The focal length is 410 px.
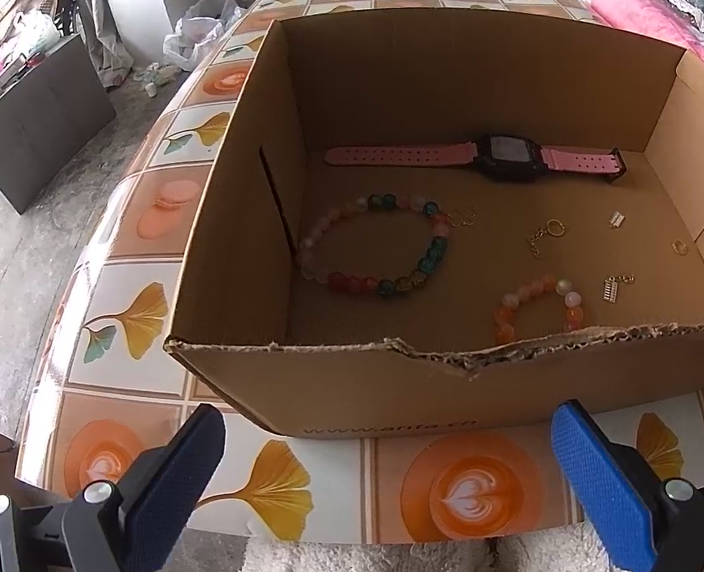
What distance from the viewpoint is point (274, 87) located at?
20.9 centimetres

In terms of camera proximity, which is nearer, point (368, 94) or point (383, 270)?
point (383, 270)

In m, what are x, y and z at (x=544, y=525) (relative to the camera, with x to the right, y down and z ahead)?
(0.088, 0.113, 0.153)

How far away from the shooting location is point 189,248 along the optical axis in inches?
4.45

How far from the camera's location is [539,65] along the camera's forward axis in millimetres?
231

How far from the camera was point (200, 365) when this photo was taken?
0.106 m

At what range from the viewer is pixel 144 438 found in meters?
0.195

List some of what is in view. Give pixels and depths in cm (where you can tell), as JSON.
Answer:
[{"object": "table", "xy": [466, 497], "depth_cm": 16.7}, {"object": "open cardboard box", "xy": [386, 390], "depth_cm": 11.8}, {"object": "dark cabinet", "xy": [39, 123]}, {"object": "multicoloured bead bracelet", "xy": [380, 250]}, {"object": "orange bead bracelet", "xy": [540, 303]}, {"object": "pink-strapped watch", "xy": [504, 156], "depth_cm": 26.3}]

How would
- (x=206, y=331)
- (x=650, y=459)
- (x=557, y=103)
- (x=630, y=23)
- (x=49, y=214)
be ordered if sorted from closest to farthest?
1. (x=206, y=331)
2. (x=650, y=459)
3. (x=557, y=103)
4. (x=630, y=23)
5. (x=49, y=214)

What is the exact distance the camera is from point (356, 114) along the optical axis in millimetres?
277

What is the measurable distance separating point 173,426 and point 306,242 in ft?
0.433

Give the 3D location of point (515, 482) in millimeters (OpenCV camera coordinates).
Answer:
(76, 93, 168)

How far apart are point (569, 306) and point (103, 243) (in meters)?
0.325

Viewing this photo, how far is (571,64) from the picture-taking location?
0.742ft

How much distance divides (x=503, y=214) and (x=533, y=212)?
0.070ft

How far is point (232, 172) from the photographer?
0.149 metres

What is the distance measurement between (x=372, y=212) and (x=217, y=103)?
0.741ft

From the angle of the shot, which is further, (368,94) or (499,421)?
(368,94)
